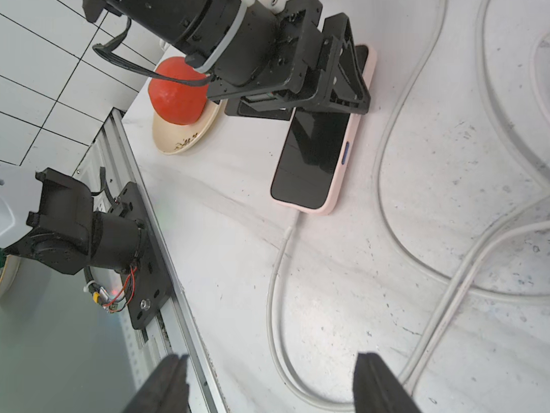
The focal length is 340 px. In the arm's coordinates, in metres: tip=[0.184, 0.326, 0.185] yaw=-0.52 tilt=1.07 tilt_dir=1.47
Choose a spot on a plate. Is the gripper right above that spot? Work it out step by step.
Plate: pixel (189, 143)
Going straight down, the gripper lands at: (432, 365)
Error right in the picture ≈ -0.255 m
Error up in the picture ≈ 0.239 m
Picture right, in the arm's axes = (cos(yaw), sin(yaw)) = (cos(-0.52), sin(-0.52)) = (0.868, -0.497)
Picture up, in the arm's axes = (-sin(yaw), cos(yaw)) = (0.497, 0.868)
Move = error right × picture right + error up × picture up = -0.255 × (0.868, -0.497) + 0.239 × (0.497, 0.868) = (-0.103, 0.334) m
Target = tip + move = (0.184, 0.326) + (-0.103, 0.334) = (0.081, 0.660) m
Length of the move = √((-0.103)² + 0.334²) = 0.350 m
Lined up (within 0.02 m)? 0.350 ≥ 0.02, so no
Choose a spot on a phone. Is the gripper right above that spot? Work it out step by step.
Phone: pixel (311, 161)
Going straight down, the gripper lands at: (432, 365)
Error right in the picture ≈ -0.072 m
Error up in the picture ≈ 0.154 m
Picture right, in the arm's axes = (cos(yaw), sin(yaw)) = (cos(-0.52), sin(-0.52)) = (0.868, -0.497)
Picture up, in the arm's axes = (-sin(yaw), cos(yaw)) = (0.497, 0.868)
Move = error right × picture right + error up × picture up = -0.072 × (0.868, -0.497) + 0.154 × (0.497, 0.868) = (0.014, 0.169) m
Target = tip + move = (0.184, 0.326) + (0.014, 0.169) = (0.198, 0.495) m
Length of the move = √(0.014² + 0.169²) = 0.170 m
Lined up (within 0.02 m)? 0.170 ≥ 0.02, so no
